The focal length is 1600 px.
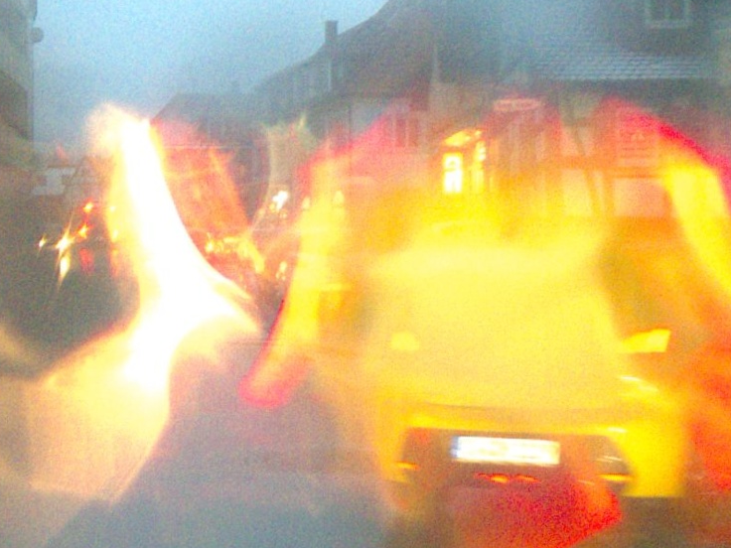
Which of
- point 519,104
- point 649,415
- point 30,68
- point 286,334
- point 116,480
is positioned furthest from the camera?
point 30,68

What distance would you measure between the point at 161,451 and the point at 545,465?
407 cm

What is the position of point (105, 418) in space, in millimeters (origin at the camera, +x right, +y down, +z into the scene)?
(-2155, 1143, 13204)

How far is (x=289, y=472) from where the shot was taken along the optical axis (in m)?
10.00

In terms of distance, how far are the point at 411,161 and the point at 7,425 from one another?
64772 mm

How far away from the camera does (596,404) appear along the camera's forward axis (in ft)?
24.9

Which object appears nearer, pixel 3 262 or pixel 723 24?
pixel 723 24

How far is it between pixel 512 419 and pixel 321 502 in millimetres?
1054

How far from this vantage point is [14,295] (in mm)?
44818

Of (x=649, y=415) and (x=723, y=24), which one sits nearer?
(x=649, y=415)

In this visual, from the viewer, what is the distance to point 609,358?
7.60 meters

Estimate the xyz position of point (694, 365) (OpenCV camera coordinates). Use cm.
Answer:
(152, 41, 762)

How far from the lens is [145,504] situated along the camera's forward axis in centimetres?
868

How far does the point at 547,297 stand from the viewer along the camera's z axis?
775 cm

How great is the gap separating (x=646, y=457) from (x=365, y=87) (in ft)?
228

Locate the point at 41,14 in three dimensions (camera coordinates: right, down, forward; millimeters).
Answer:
(-12885, -9841, 62818)

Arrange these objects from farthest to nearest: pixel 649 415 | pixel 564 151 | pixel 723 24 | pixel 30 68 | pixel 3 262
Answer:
1. pixel 30 68
2. pixel 3 262
3. pixel 564 151
4. pixel 723 24
5. pixel 649 415

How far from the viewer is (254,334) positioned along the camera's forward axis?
88.3ft

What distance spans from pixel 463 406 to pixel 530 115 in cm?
1760

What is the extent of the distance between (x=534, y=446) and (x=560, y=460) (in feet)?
0.45

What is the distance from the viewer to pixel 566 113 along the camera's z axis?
29262 millimetres

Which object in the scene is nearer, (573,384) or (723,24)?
(573,384)

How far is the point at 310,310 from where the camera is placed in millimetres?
26981
